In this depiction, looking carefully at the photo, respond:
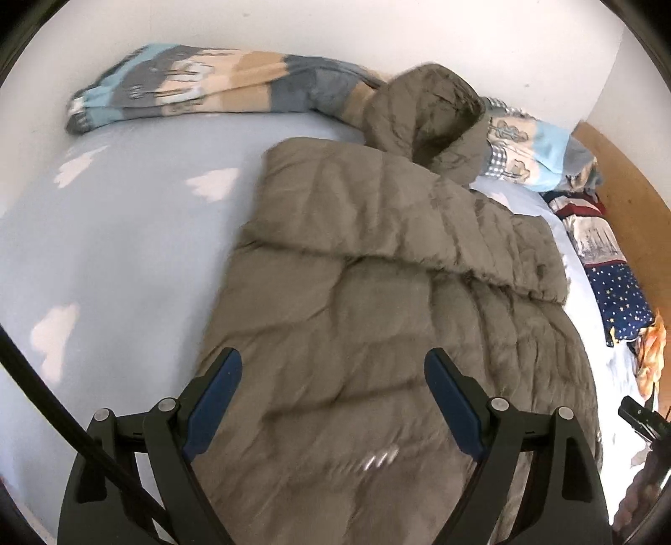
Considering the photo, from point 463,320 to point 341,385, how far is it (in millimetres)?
140

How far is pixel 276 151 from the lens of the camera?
0.275m

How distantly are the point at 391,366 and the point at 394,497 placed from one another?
0.107 metres

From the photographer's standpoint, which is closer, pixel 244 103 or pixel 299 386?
pixel 299 386

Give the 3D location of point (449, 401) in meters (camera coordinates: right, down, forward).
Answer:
(0.043, 0.044, 0.081)

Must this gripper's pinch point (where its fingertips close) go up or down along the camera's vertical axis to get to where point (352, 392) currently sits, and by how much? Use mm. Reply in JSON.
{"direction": "down", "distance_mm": 45}

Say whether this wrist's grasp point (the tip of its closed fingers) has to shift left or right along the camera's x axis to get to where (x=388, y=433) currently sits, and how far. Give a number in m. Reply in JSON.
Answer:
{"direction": "right", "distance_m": 0.039}

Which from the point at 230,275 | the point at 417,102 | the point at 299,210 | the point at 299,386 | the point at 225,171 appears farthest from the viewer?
the point at 417,102

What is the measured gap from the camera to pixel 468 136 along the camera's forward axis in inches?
15.17

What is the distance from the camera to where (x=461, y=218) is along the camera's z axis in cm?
26.6

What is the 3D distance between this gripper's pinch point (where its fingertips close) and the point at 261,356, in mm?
68

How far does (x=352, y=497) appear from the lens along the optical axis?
134mm

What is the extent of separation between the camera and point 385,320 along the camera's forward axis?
210mm

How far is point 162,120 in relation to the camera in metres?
0.420

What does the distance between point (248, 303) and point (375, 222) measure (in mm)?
134

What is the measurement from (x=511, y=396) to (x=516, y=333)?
7.9 centimetres

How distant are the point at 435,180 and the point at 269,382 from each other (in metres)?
0.302

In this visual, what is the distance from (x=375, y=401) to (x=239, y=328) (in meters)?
0.113

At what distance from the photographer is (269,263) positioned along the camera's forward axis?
21.6 centimetres

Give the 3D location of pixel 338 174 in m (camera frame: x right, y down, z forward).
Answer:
(0.005, -0.114, 0.260)

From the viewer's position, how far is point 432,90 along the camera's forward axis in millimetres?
390

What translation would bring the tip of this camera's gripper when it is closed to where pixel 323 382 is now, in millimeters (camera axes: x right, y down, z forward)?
(-7, 37, 42)

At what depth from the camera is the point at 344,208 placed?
0.239 m

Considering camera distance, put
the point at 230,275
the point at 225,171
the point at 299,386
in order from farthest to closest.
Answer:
the point at 225,171 > the point at 230,275 > the point at 299,386

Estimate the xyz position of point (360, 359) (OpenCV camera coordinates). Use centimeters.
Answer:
(2.0, 5.9, 18.8)

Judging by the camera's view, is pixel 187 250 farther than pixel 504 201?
No

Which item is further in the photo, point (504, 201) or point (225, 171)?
point (504, 201)
